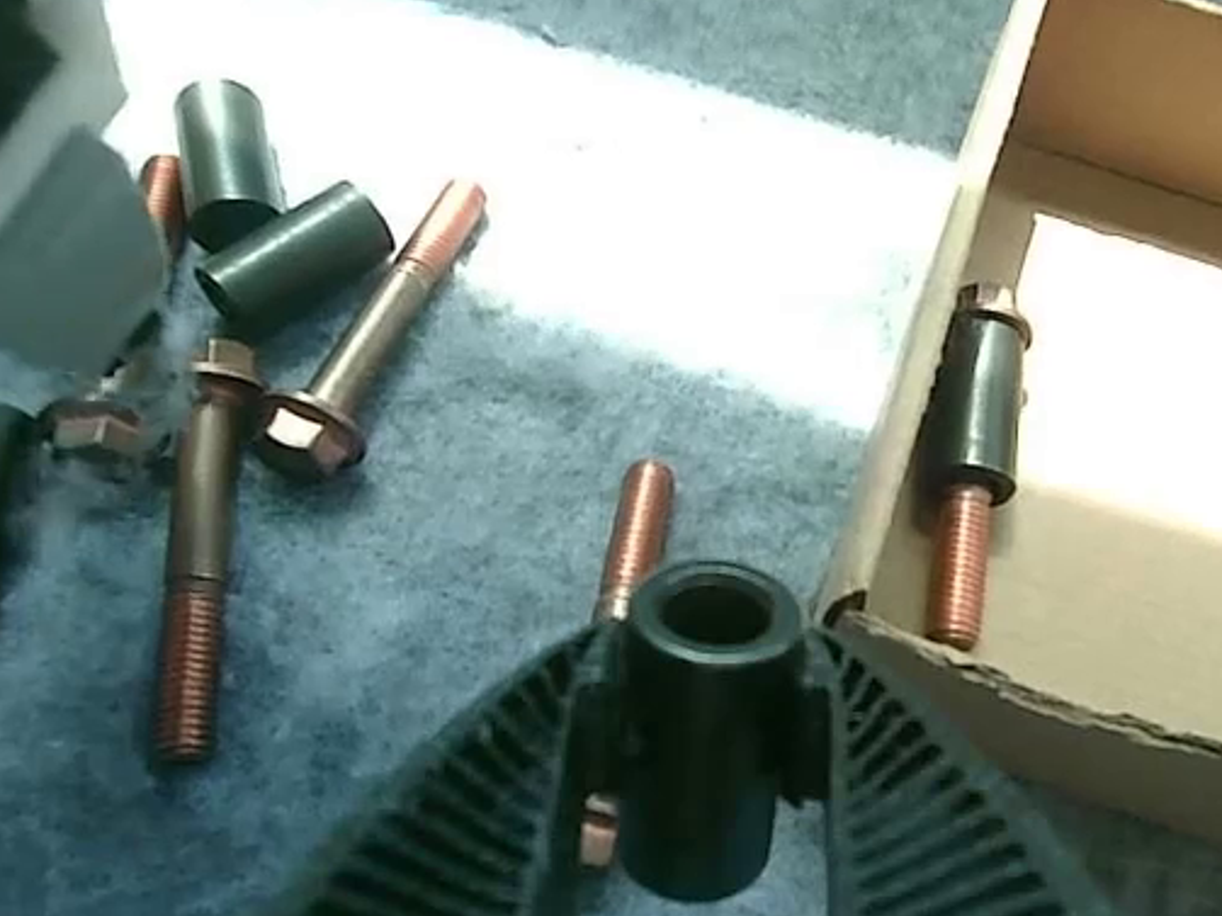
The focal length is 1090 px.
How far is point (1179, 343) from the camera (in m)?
0.241
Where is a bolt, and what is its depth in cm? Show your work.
Pixel: (232, 387)
Edges: (172, 762), (230, 341)
Size in pixels = √((230 - 172)² + (762 - 341)²) = 425 px
True size ≈ 7.4 cm
Distance from the camera = focal length · true size / size in pixels = 1090 · 7.4 / 425 = 19.0 cm
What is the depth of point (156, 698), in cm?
17.6
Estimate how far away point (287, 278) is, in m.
0.209
